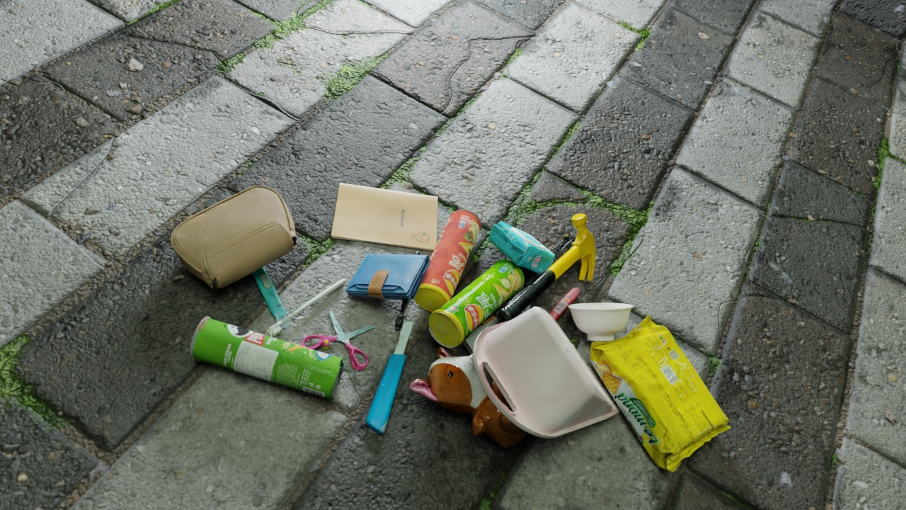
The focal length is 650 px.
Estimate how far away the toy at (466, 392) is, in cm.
105.5
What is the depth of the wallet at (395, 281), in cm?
117.6
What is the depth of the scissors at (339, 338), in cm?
111.9
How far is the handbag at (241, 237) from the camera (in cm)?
115.0
